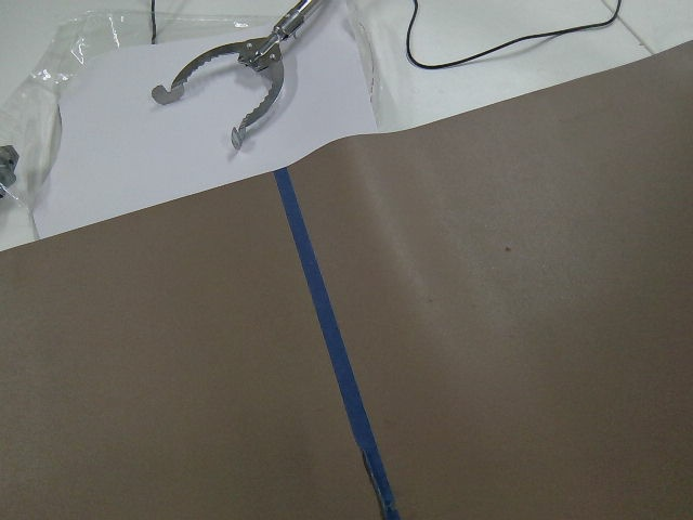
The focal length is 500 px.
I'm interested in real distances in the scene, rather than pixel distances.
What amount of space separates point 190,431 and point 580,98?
1.151 feet

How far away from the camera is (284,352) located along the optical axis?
0.299 meters

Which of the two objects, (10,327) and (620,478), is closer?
(620,478)

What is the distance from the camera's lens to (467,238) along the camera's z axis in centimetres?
32.5

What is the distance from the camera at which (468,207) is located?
0.336 m

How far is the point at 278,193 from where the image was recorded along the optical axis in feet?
1.167

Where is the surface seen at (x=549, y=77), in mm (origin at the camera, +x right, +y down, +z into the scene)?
(215, -197, 534)

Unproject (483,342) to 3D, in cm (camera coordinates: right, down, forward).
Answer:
(7.9, 4.6, 29.0)

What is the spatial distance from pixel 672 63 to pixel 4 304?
0.509 m

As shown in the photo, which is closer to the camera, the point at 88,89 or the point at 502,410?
the point at 502,410

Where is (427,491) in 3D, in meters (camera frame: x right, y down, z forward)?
(0.041, 0.116, 0.256)

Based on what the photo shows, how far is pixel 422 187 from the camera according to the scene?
1.138 ft

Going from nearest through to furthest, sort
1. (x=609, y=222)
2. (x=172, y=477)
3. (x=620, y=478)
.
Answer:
(x=620, y=478) < (x=172, y=477) < (x=609, y=222)

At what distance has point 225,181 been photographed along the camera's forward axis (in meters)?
0.488

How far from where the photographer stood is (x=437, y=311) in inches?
11.89

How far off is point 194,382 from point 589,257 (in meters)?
0.251

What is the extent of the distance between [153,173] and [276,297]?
26.2 centimetres

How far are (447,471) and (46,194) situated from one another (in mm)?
461

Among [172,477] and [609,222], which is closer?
[172,477]

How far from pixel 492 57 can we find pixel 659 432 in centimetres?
43.2

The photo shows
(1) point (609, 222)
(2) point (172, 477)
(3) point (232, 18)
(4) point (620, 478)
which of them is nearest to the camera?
(4) point (620, 478)

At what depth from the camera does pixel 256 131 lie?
1.683 feet

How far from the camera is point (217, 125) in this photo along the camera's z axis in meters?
0.524
